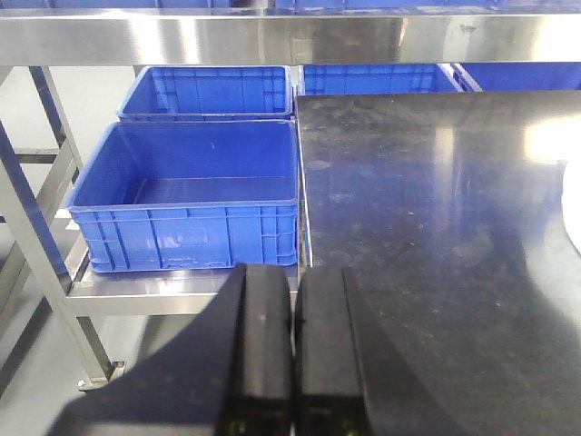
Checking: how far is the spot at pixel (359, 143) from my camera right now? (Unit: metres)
Approx. 0.507 metres
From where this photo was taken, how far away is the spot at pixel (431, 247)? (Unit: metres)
Approx. 0.375 metres
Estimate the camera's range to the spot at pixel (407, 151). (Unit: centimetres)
Approx. 49.3 centimetres
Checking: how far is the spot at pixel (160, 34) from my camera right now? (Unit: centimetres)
Approx. 54.0 centimetres
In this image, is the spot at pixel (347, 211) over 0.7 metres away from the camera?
Nope
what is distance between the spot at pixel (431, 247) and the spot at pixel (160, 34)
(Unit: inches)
Approx. 15.5 inches
